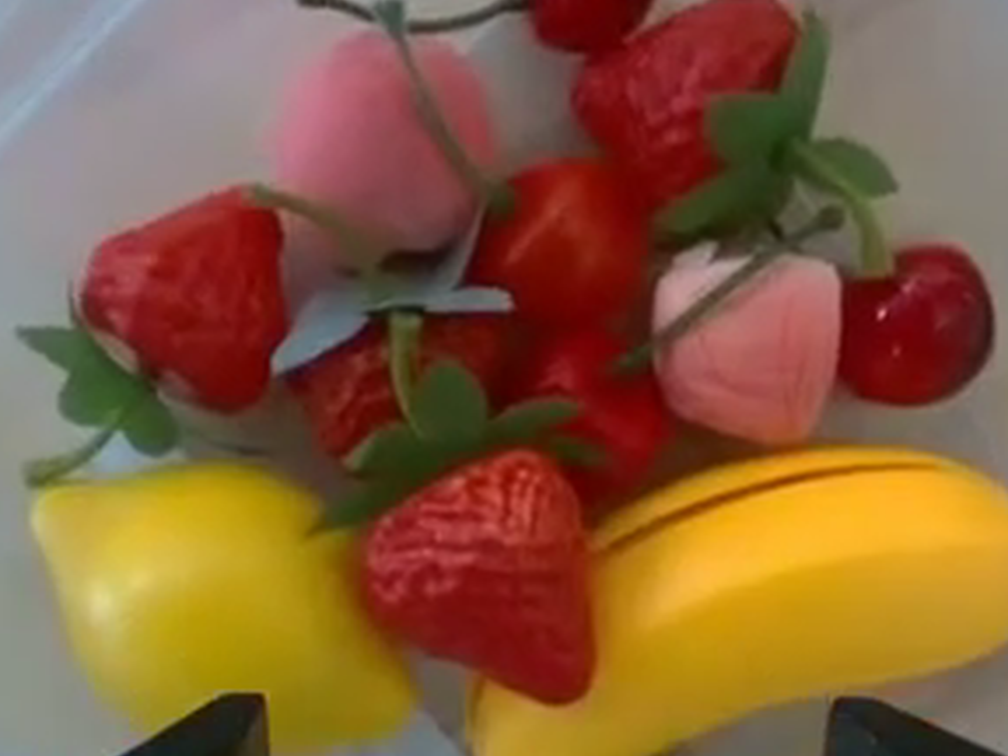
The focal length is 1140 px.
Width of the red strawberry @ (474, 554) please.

roughly 0.031 m

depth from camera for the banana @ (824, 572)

roughly 0.160 m

